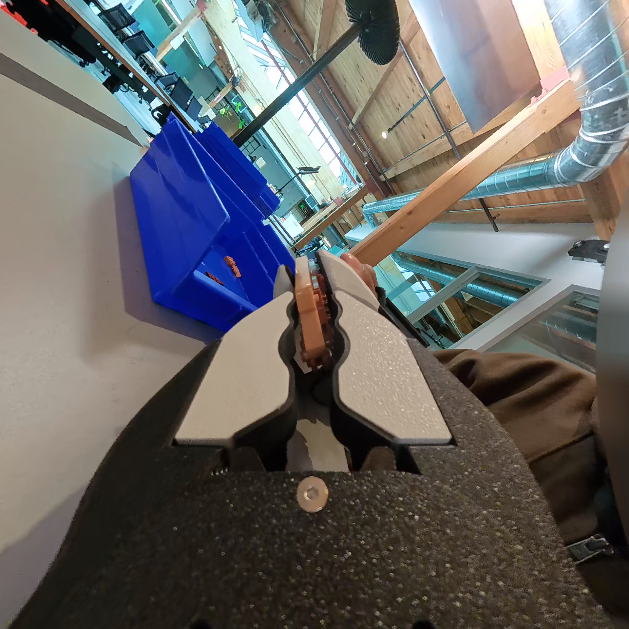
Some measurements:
A string stretched from the light table near (61, 272) to the blue parts bin near (183, 211) would measure eleven centimetres.
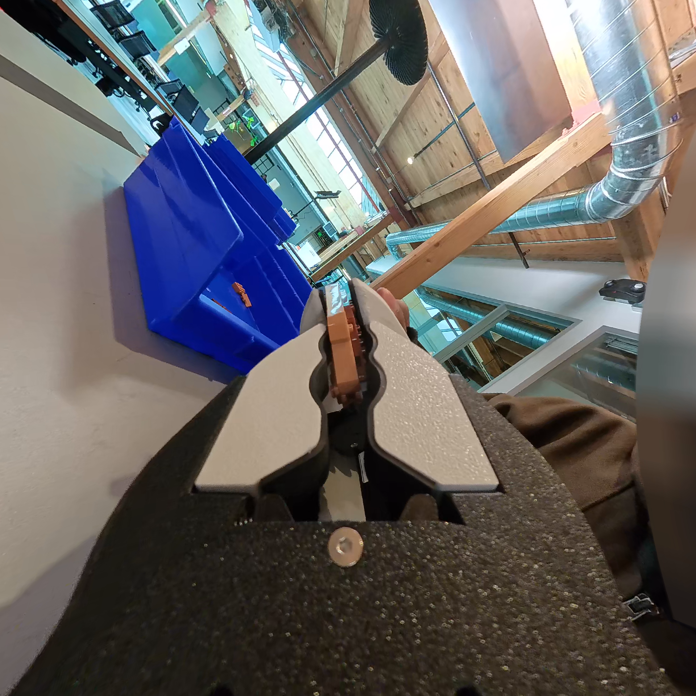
A string stretched from the spot at pixel (163, 9) to the white table near (56, 320) would measure seven hundred forty-nine centimetres.
